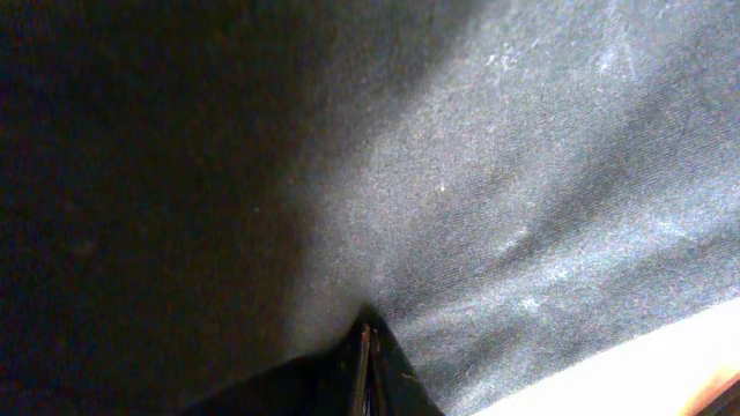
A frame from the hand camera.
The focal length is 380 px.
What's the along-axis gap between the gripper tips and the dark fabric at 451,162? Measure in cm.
Close to 1.9 cm.
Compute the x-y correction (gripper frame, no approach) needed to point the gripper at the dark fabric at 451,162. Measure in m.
The gripper should go 0.021 m to the right and 0.041 m up.
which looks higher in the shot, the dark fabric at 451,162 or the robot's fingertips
The dark fabric at 451,162 is higher in the shot.
